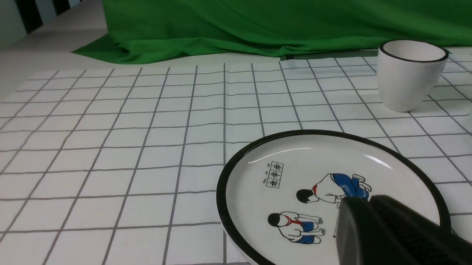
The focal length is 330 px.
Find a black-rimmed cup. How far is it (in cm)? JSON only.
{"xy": [405, 80], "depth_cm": 39.9}
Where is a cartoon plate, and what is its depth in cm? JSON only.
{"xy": [251, 206], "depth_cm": 29.9}
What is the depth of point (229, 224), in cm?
27.1
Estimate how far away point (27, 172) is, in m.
0.358
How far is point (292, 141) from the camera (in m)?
0.359
